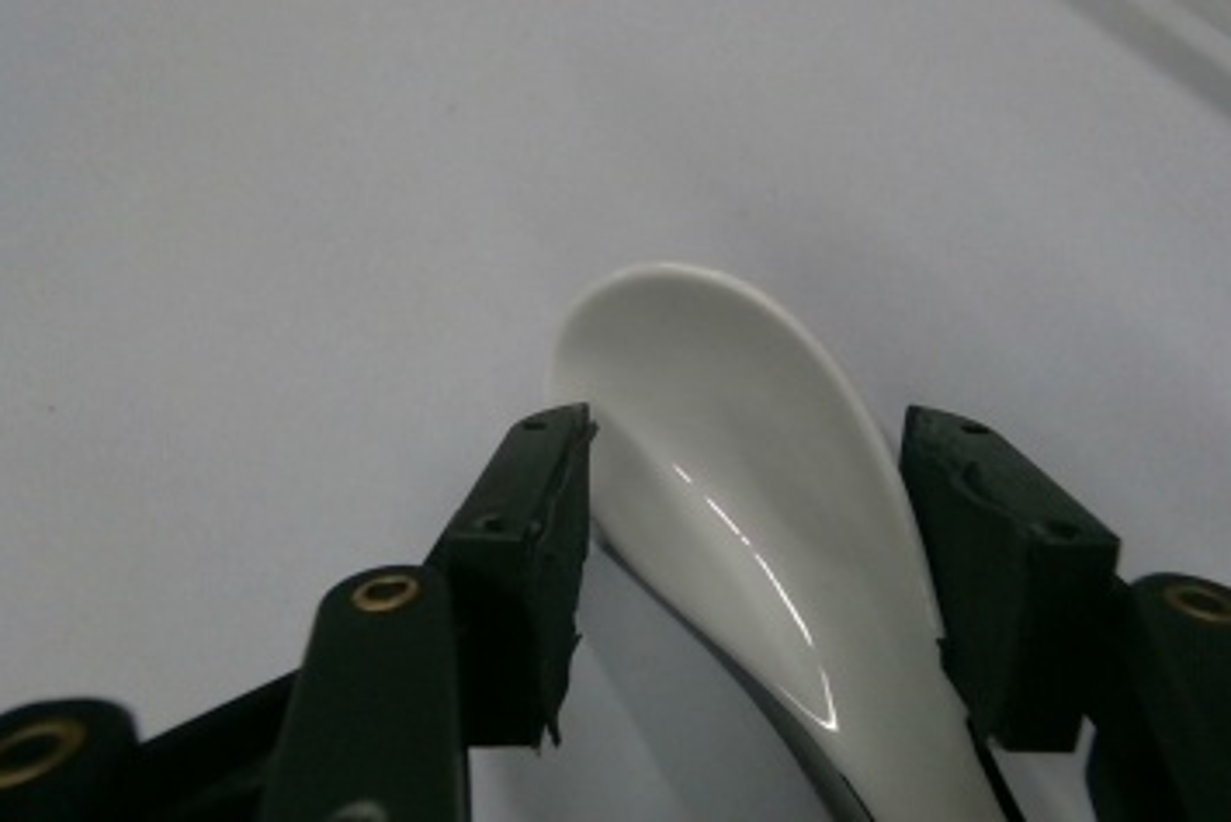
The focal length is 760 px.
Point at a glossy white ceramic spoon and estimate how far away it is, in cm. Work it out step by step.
Position in the image: (747, 490)
Edges: (682, 615), (903, 492)
Span in pixels = sqrt((903 - 682)^2 + (615 - 492)^2) = 253 px
Physical span ≈ 2.9 cm
Distance = focal length * physical span / span in pixels = 760 * 2.9 / 253 = 8.7 cm
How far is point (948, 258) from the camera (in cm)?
12.5
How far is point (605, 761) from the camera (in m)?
0.097
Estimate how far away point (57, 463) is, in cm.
11.9
